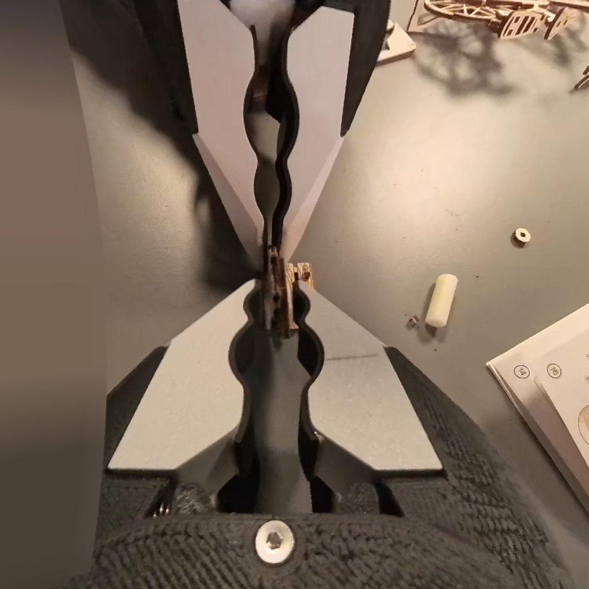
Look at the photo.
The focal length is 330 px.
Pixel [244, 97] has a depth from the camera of 13.0 centimetres.
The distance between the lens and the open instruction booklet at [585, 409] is 14.4 centimetres.
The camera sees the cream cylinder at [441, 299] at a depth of 16.8 centimetres.
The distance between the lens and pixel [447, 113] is 23.7 centimetres.
